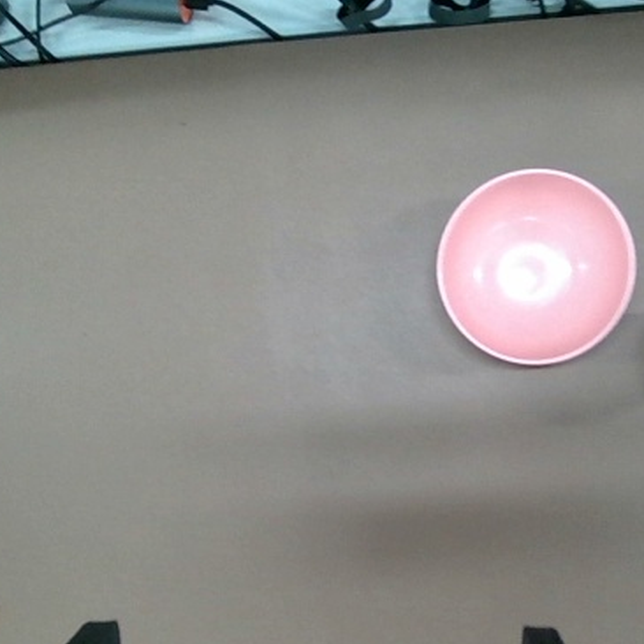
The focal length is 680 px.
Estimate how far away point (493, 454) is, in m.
0.535
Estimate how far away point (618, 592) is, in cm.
53.2
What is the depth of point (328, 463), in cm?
54.8
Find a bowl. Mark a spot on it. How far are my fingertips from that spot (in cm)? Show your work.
Where the fingertips would meet: at (327, 641), depth ≈ 16.4 cm
Bowl: at (537, 263), depth ≈ 50.8 cm
Ahead = object depth - fingertip depth = 50.8 - 16.4 = 34.4 cm
Right of the fingertips ≈ 13.4 cm
Down from the fingertips ≈ -15.7 cm
Straight-line distance = √(ahead² + right² + down²) = √(34.4² + 13.4² + (-15.7)²) = 40.1 cm
